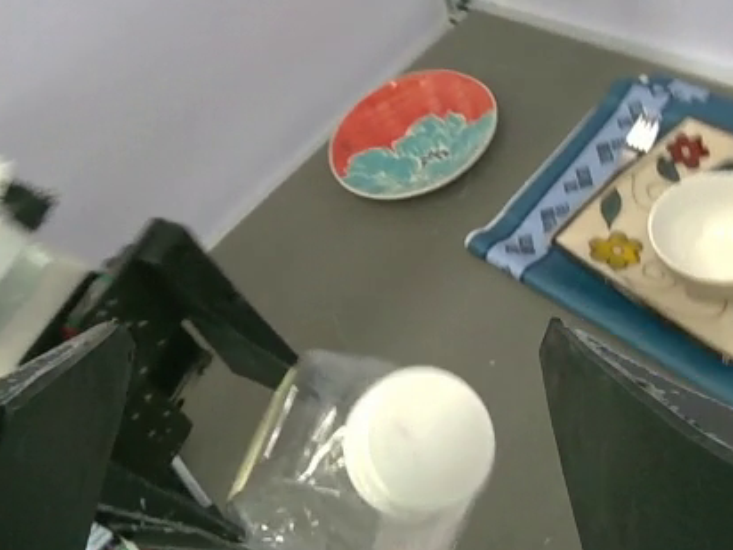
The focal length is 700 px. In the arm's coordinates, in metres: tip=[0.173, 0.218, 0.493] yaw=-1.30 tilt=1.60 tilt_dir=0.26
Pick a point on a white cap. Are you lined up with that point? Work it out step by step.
White cap: at (418, 440)
Going straight down, the gripper lands at: (416, 457)
Offset right in the picture ≈ 0.000 m
Offset up in the picture ≈ 0.004 m
Picture right, in the arm's axes = (cos(yaw), sin(yaw)) = (cos(-1.30), sin(-1.30)) = (0.267, -0.964)
Picture up, in the arm's axes = (-sin(yaw), cos(yaw)) = (0.964, 0.267)
Move = offset right × picture right + offset up × picture up = 0.000 × (0.267, -0.964) + 0.004 × (0.964, 0.267) = (0.004, 0.001) m
Target = tip + move = (0.173, 0.218) + (0.004, 0.001) = (0.177, 0.219) m
Distance to move = √(0.004² + 0.001²) = 0.004 m
Lined up (within 0.02 m)? 0.004 < 0.02, so yes
